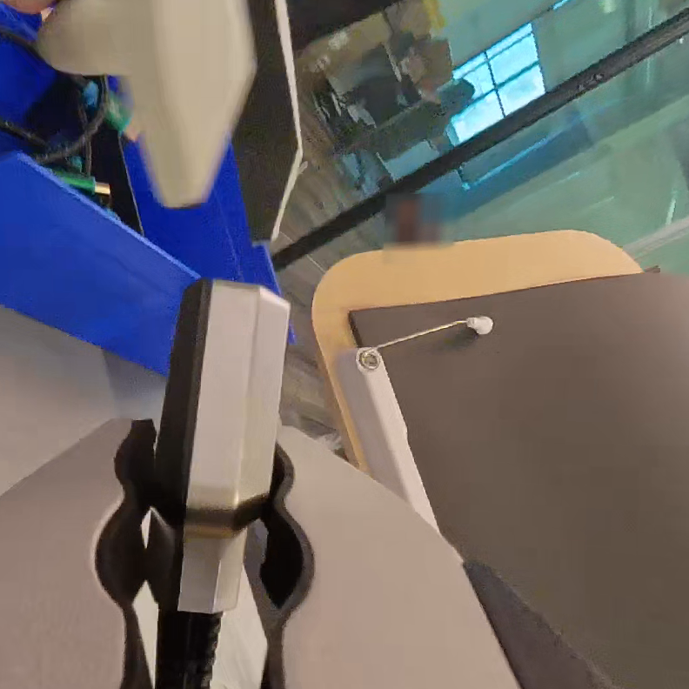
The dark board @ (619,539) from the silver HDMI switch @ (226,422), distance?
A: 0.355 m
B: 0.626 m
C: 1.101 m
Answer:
A: 0.355 m
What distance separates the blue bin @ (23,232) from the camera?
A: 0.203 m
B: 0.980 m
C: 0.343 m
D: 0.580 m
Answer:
C: 0.343 m
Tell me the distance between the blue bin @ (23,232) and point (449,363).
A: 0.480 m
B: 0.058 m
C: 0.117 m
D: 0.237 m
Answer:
D: 0.237 m
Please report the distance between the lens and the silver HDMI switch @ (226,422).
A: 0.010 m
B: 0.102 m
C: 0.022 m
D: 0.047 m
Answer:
B: 0.102 m
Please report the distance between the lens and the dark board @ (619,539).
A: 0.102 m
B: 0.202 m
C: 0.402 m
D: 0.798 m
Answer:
C: 0.402 m
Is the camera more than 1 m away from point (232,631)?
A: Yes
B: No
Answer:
B: No
